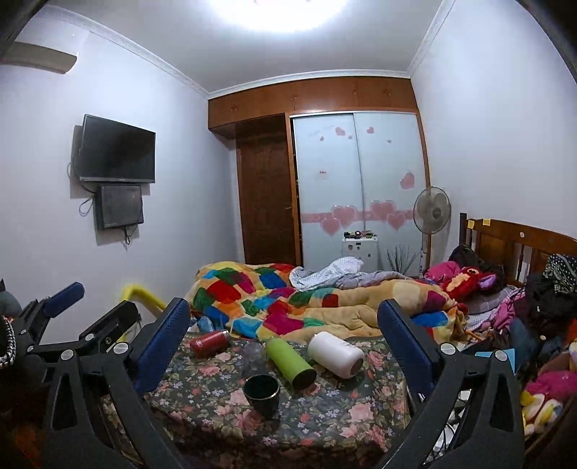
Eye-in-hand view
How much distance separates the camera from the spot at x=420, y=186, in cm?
206 centimetres.

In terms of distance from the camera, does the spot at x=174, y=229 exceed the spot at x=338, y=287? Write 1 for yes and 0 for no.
1

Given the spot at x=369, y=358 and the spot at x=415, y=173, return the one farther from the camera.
The spot at x=415, y=173.

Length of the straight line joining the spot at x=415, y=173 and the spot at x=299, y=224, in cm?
144 centimetres.

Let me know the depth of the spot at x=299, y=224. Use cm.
244 centimetres.

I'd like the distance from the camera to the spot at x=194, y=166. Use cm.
224 centimetres.

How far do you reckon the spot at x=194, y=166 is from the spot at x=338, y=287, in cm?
199 centimetres.

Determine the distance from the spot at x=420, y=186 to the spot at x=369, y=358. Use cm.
219 centimetres.

